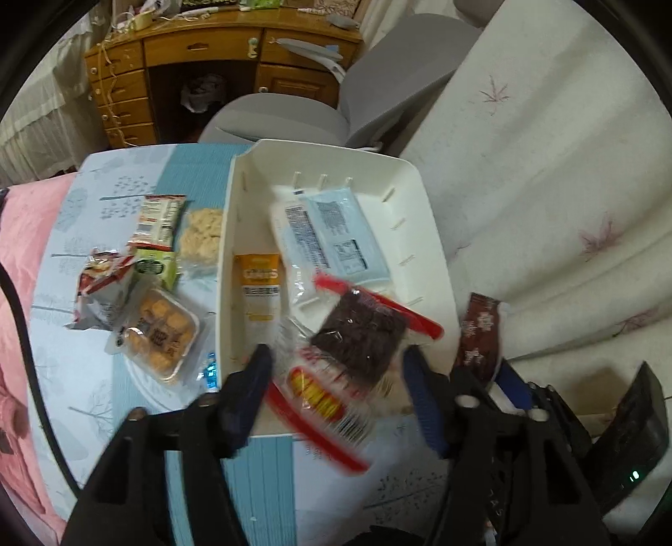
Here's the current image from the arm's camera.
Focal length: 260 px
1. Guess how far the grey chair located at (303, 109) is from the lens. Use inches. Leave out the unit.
28.2
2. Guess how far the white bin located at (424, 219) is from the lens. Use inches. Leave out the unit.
12.2
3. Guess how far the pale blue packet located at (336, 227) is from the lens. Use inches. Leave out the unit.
12.8
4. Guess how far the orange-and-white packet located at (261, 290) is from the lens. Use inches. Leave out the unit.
10.8
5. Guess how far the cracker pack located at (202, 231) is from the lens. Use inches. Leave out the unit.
10.6
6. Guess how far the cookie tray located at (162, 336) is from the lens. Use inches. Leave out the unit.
8.3
